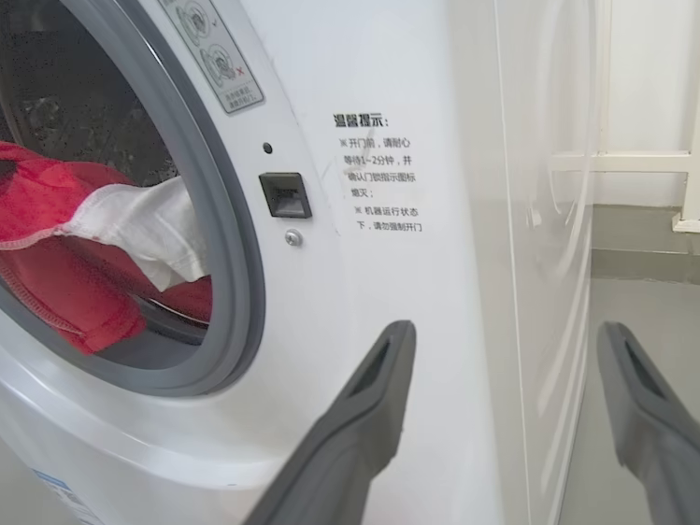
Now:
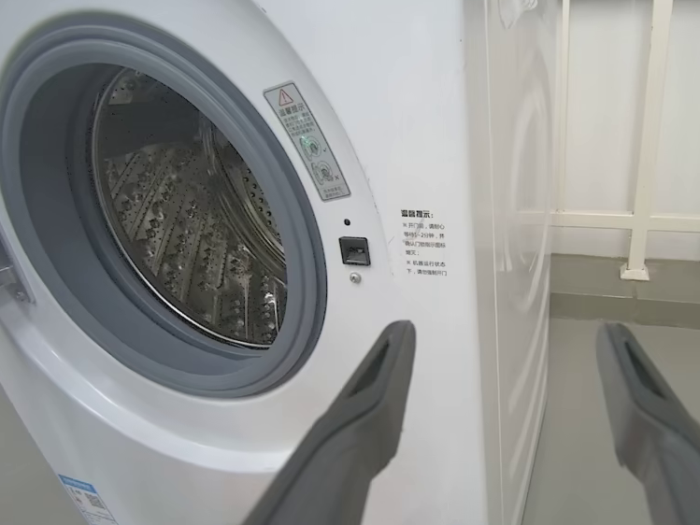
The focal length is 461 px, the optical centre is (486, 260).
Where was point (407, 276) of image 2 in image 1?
[358, 233]
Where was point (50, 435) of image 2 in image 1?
[8, 429]
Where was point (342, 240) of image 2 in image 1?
[265, 179]
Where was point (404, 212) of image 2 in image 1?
[339, 119]
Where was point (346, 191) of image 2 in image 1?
[257, 95]
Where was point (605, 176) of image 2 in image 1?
[653, 110]
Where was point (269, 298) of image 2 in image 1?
hidden
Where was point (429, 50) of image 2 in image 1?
out of view
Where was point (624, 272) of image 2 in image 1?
[677, 223]
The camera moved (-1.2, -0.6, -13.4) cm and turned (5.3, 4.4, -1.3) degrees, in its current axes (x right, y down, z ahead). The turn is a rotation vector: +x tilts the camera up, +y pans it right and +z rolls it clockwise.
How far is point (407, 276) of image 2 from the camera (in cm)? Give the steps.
Match in image 1: (358, 233)
Lens distortion: small
Without the rotation = (358, 233) rotated by (-5.3, -4.4, 1.3) degrees = (319, 272)
Shift in x = 319 − 407 = -88 px
Pixels from centre = 319 − 486 = -167 px
Depth = (focal length × move right − pixels from centre × move ahead) ÷ shift = (461 × (-1.2) − (-167) × (-13.4)) ÷ (-88) = (-553.2 − 2237.8) ÷ (-88) = -2791 ÷ (-88) = 31.7 cm
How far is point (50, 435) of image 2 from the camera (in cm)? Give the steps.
Match in image 1: (8, 429)
Lens distortion: too large to triangulate
Estimated depth ≈ 54.0 cm
